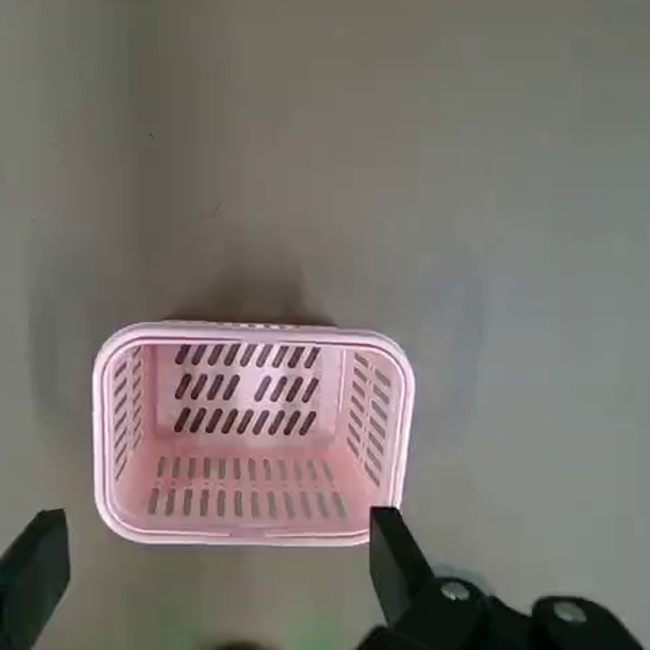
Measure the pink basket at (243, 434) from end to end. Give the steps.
Physical span ≈ 27.5 cm
Opposite edges: (93, 430), (406, 438)
Apparent span = √((406 - 93)² + (438 - 430)²) = 313 px
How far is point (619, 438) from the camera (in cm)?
63.3
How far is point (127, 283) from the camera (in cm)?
57.3
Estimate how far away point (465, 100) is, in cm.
54.5
